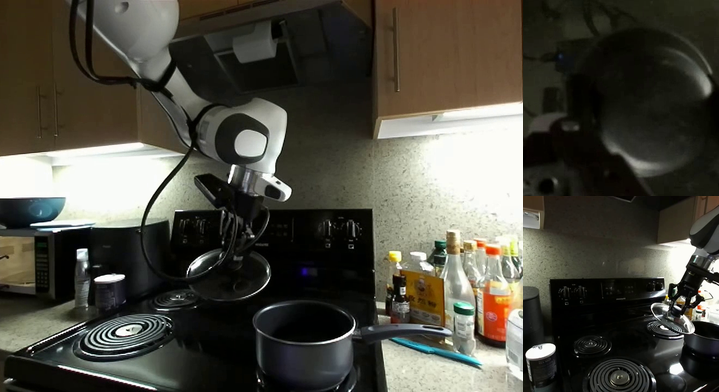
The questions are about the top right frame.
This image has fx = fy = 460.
Looking through the camera, the surface at (528, 142) is about 12.0 centimetres away.
The distance between the camera and the surface at (677, 73) comes out to 16.0 centimetres.
Measured from the camera, the surface at (664, 84) is 15.9 centimetres away.
Seen from the camera, the surface at (629, 98) lies at a depth of 15.7 centimetres.
From the lens, the surface at (599, 153) is about 10.8 centimetres away.
Going straight from the surface at (548, 178) to the surface at (634, 71) covers 6.8 centimetres.
The depth of the surface at (548, 178) is 10.0 centimetres.
The image puts the surface at (634, 71) at a depth of 15.9 centimetres.
